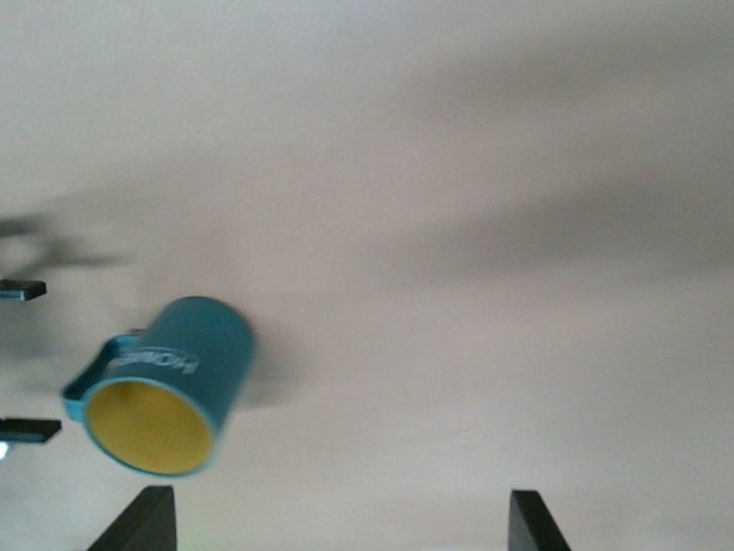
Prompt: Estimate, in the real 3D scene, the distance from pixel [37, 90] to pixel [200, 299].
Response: 156 mm

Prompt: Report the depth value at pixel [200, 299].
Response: 392 mm

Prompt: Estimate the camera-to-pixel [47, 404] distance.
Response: 457 mm

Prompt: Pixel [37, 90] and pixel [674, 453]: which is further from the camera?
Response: pixel [674, 453]

